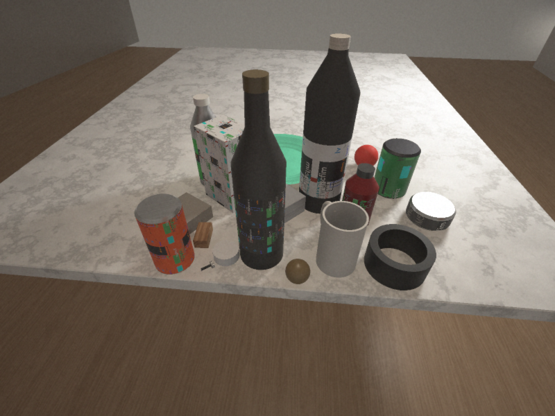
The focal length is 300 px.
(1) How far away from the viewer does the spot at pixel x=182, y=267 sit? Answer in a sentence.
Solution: It's roughly 0.486 metres from the lens.
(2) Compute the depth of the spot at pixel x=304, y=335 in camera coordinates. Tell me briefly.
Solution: About 1.189 metres from the camera.
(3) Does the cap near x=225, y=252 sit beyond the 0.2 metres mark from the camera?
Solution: Yes
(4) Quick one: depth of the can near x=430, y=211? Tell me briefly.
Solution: 0.566 metres or so.
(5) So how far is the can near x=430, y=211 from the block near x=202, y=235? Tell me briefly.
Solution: Looks like 0.424 metres.
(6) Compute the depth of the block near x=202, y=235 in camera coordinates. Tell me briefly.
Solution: Estimated at 0.531 metres.
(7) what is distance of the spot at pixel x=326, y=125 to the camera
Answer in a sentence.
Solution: The depth is 0.485 metres.
